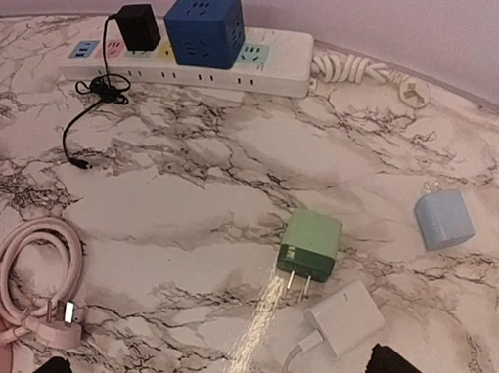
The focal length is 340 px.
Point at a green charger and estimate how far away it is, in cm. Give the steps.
Pixel: (310, 242)
Opposite edges: (281, 246), (334, 263)
Span in the image = √((334 − 281)² + (263 − 246)²) = 56 px
Real span ≈ 4.0 cm
Distance = focal length × real span / span in the image = 340 × 4.0 / 56 = 24.3 cm
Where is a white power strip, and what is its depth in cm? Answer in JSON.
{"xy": [273, 62], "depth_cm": 31.0}
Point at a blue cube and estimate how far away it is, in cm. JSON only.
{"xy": [204, 20], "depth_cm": 26.4}
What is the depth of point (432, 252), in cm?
23.9
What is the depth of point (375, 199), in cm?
26.7
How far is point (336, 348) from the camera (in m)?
0.200
